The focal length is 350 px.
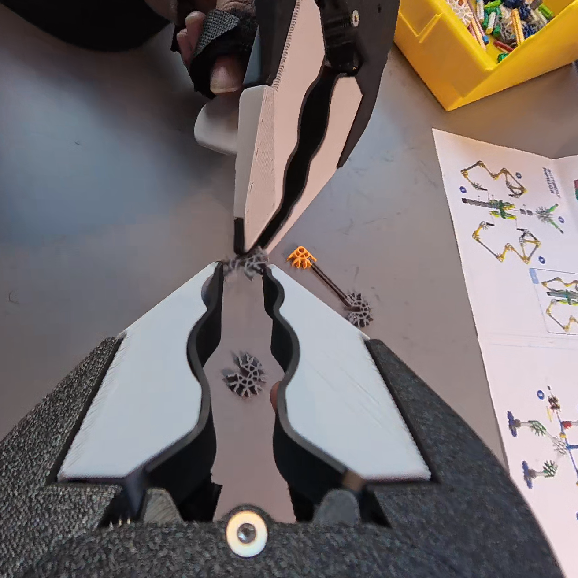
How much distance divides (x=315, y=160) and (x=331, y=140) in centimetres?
1.6

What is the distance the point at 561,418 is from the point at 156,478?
0.307 meters

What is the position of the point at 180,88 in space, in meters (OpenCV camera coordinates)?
(-0.078, -0.139, 0.246)

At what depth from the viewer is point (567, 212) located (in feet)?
1.210

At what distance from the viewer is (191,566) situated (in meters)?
0.045

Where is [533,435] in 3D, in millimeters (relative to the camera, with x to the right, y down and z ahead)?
(162, 100, 258)

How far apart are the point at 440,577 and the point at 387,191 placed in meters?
0.270

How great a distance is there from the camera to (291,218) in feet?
0.548

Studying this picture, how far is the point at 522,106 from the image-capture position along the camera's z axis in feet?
1.346

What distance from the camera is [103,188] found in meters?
0.198

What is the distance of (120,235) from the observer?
0.192 metres

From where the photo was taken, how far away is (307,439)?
0.228 ft

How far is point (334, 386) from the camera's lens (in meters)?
0.083

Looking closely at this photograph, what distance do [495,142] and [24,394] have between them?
0.425 meters

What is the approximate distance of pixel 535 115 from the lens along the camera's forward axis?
41.4 cm

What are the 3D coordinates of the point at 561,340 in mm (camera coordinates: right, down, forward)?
(207, 41, 303)
